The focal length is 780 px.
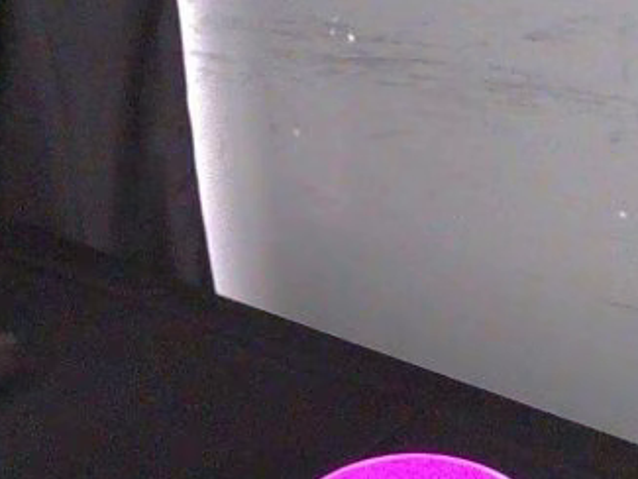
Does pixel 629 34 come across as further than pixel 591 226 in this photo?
No

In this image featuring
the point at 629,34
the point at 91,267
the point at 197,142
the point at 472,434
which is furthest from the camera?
the point at 197,142

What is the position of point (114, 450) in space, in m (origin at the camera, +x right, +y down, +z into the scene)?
(-0.123, 0.127, 0.462)

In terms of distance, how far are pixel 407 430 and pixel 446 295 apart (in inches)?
16.89

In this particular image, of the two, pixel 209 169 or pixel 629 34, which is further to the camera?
pixel 209 169

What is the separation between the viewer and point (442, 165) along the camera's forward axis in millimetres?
833

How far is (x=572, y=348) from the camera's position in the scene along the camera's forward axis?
2.590 ft

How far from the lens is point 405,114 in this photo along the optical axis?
84.8cm

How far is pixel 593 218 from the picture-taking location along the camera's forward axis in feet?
2.416

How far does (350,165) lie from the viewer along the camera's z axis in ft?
3.015

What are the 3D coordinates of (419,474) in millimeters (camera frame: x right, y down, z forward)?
(21, 48, 155)

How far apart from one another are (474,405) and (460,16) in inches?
17.18

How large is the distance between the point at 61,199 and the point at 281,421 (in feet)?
1.889

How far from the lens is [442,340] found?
0.901 metres

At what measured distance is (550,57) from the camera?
72.3cm

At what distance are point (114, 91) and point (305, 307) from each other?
0.360m

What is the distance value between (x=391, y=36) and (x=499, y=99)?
14.2 cm

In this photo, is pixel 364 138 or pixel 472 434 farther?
pixel 364 138

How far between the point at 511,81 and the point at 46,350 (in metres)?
0.487

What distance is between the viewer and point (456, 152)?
81.6 cm

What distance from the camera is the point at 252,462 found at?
44.4 centimetres

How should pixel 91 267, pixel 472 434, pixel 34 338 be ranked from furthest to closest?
pixel 91 267 > pixel 34 338 > pixel 472 434

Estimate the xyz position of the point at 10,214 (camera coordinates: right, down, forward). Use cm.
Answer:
(-35.8, -2.7, 92.2)
